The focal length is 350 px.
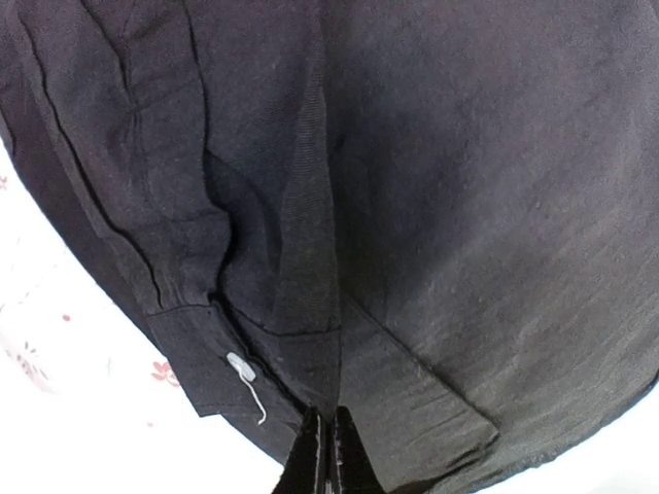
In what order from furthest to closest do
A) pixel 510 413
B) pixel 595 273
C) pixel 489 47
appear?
1. pixel 510 413
2. pixel 595 273
3. pixel 489 47

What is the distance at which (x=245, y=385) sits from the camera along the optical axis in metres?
0.132

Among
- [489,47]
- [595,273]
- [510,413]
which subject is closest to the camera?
[489,47]

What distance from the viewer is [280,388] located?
0.128 m

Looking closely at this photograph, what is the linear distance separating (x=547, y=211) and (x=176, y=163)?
133 millimetres

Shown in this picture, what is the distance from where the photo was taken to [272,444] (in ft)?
0.515

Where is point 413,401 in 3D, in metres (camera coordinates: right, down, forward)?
(0.038, 0.070, 0.140)

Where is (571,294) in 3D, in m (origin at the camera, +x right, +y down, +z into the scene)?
(0.102, 0.022, 0.121)

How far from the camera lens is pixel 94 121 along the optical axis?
0.346 feet

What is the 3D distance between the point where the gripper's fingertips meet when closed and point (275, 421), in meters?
0.059

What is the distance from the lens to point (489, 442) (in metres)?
0.146

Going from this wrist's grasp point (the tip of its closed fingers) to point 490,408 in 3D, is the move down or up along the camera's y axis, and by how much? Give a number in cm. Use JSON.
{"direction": "down", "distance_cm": 2.6}

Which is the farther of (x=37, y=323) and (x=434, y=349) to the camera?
(x=37, y=323)

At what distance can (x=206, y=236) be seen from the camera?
117 mm

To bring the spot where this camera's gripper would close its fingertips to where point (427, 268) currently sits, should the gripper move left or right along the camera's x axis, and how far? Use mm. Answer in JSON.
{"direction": "right", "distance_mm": 36}

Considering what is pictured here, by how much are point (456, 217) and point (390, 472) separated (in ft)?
0.451

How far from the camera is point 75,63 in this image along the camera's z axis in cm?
9.9

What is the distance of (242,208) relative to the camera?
115mm

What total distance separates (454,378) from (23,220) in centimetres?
22.0

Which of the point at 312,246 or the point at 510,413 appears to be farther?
the point at 510,413

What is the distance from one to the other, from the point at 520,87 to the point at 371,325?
0.102 metres

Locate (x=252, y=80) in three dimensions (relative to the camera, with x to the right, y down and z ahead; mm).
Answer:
(-23, -50, 100)

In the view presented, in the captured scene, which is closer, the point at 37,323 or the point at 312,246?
the point at 312,246

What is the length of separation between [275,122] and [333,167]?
0.024 meters

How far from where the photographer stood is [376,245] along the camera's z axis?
120 millimetres

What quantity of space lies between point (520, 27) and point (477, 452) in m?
0.192

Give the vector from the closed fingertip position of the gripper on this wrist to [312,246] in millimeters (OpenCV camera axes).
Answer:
(-5, -50, 23)
